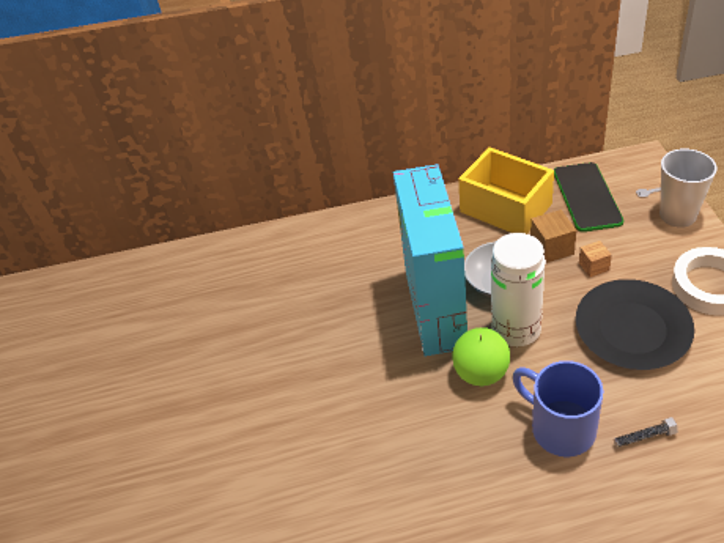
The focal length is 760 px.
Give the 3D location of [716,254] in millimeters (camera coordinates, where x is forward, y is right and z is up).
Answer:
(1025, 503, 23)

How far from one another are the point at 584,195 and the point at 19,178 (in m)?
0.949

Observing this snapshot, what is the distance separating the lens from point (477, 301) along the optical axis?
1.057 m

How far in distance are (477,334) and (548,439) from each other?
0.501 feet

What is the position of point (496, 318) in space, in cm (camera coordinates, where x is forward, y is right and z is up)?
(97.0, 17.6, -6.1)

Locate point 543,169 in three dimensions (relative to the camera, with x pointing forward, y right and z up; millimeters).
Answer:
(1131, 279, 156)

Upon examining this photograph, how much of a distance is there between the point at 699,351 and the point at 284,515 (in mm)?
553

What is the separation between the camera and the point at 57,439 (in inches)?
39.22

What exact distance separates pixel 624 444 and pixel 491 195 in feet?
1.373

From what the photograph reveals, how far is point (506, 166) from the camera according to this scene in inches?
46.32

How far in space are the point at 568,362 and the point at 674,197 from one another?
1.185 feet

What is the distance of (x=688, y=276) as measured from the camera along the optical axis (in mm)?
1035

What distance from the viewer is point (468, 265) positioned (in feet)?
3.511

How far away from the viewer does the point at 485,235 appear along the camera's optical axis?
114.5cm

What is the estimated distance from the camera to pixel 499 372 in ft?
3.027

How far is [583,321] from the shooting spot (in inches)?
38.95

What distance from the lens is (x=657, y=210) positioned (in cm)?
113.5
